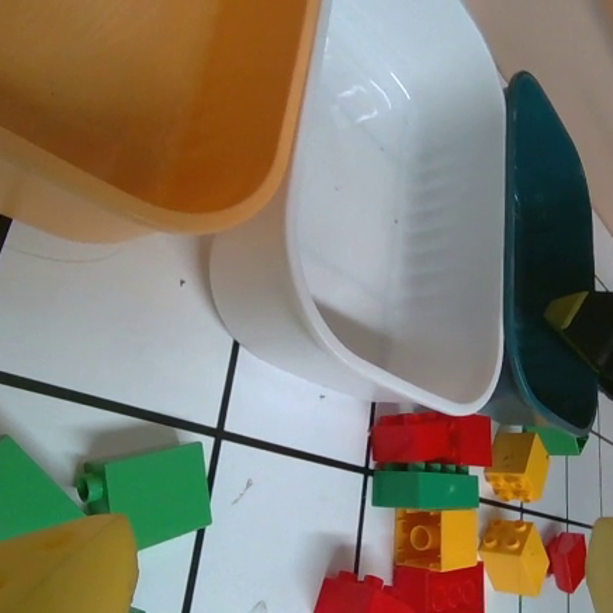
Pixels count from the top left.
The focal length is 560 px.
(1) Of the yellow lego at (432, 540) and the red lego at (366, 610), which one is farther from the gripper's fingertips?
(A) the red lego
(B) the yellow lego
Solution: B
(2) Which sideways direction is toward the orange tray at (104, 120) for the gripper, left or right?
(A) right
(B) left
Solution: B
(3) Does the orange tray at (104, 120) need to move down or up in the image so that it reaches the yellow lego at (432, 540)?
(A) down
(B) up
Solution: A
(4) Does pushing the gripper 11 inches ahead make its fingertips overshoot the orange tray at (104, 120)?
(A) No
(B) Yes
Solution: B
